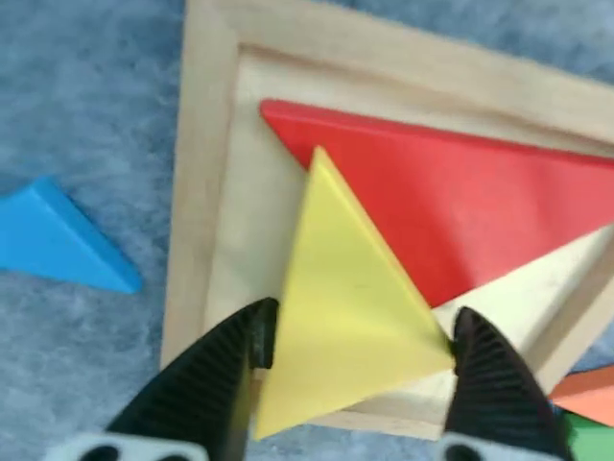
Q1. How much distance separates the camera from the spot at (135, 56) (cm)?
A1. In camera coordinates, the spot at (135, 56) has a depth of 9.0 centimetres.

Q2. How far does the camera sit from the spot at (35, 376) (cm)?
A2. Looking through the camera, the spot at (35, 376) is about 13.7 centimetres away.

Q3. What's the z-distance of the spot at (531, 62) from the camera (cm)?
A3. The spot at (531, 62) lies at roughly 8.4 centimetres from the camera.

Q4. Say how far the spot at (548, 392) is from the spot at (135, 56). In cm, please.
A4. In the real scene, the spot at (548, 392) and the spot at (135, 56) are separated by 14.9 centimetres, point to point.

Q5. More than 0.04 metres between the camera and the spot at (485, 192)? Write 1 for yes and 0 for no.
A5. 1

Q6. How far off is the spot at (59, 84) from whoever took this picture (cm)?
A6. The spot at (59, 84) appears at a camera distance of 9.2 centimetres.

